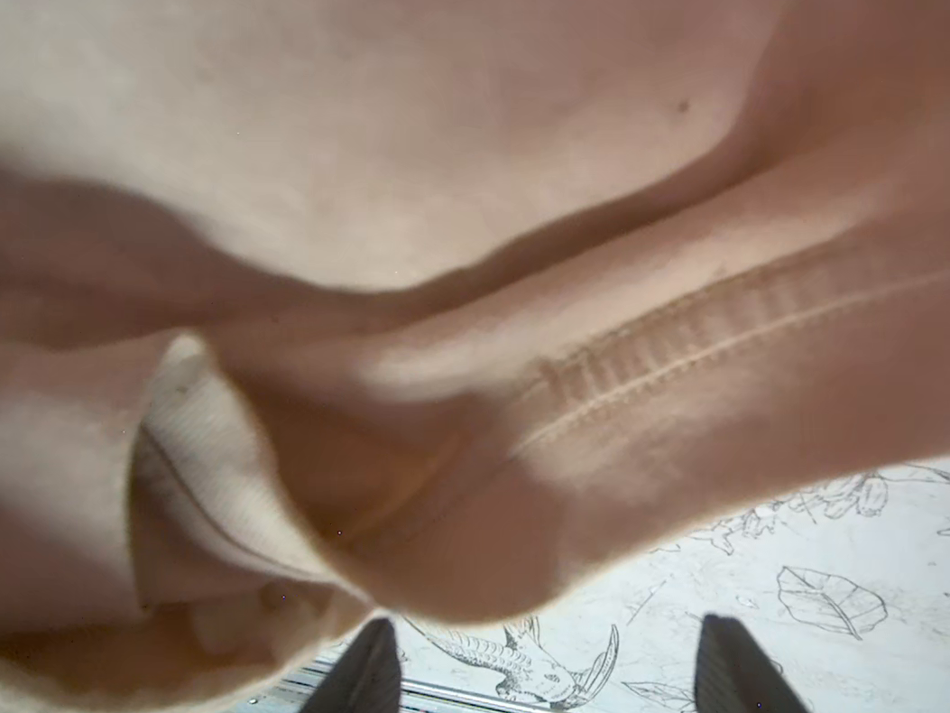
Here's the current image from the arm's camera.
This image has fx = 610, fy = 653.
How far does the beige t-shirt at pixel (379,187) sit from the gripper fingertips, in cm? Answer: 7.1
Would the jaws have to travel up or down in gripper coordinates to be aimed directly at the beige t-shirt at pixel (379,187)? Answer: up
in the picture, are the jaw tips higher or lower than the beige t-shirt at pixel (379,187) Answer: lower
